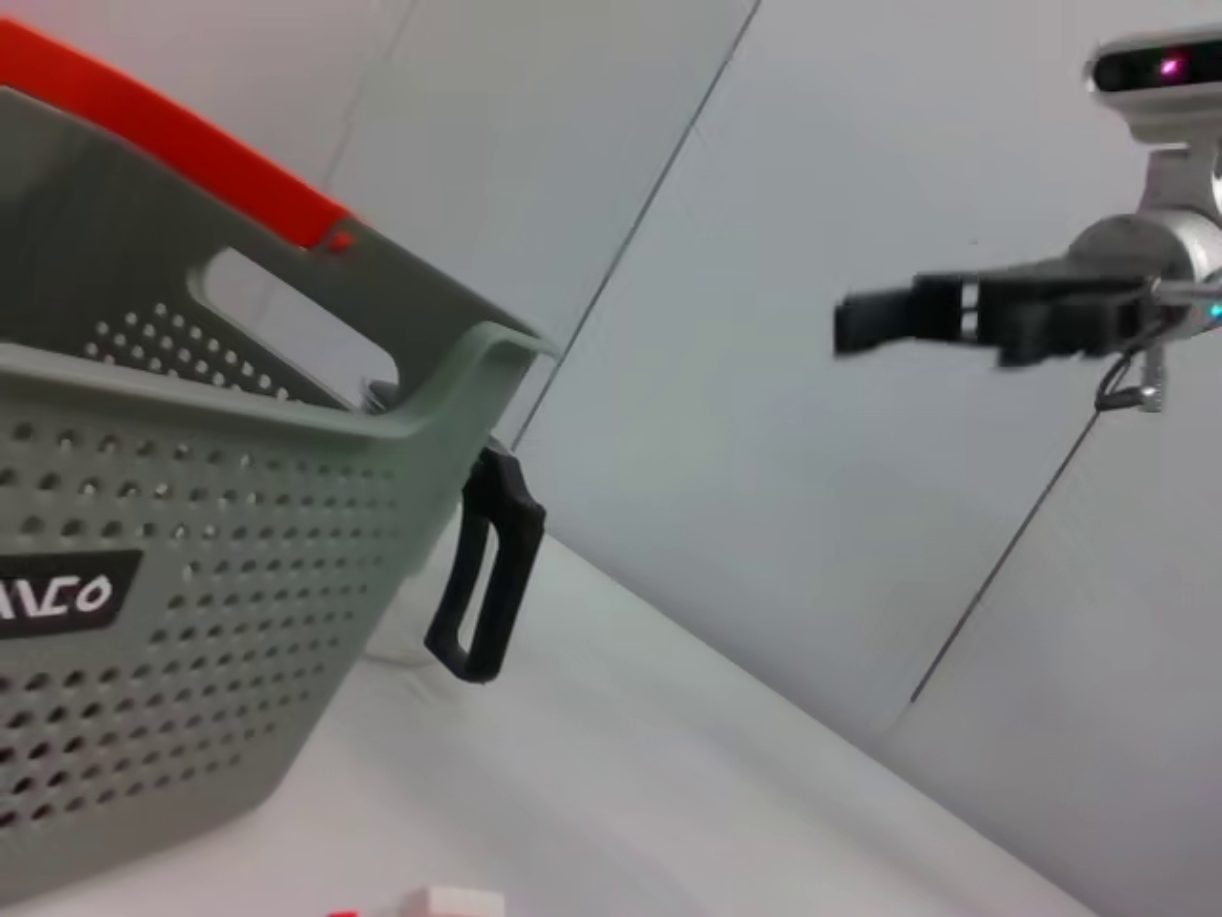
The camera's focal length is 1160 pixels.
[INFO] camera depth of the black handle at (499, 497) (inches): 22
[INFO] the black handle at (499, 497) span (inches): 4
